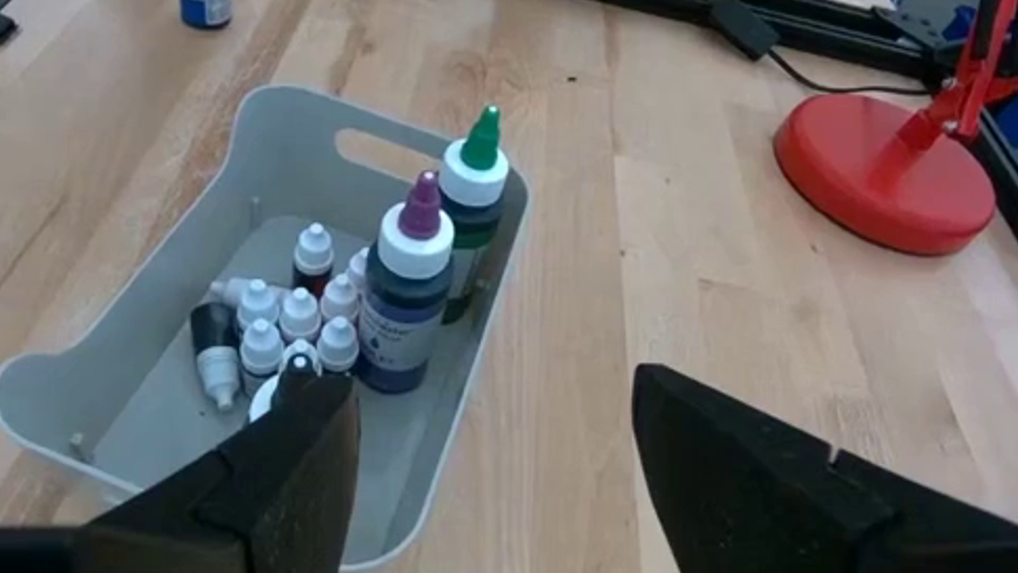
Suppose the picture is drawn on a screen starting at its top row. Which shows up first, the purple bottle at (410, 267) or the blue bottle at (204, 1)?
The blue bottle.
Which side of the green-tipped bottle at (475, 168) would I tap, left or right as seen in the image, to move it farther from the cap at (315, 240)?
Left.
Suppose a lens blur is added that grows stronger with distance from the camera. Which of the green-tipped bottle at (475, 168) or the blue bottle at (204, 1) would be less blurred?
The green-tipped bottle.
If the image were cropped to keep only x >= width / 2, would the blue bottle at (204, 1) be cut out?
Yes.
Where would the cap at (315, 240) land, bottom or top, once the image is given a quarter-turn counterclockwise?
Bottom.
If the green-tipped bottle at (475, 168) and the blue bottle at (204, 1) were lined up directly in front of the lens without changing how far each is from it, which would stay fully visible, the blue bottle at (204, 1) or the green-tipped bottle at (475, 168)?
The green-tipped bottle.
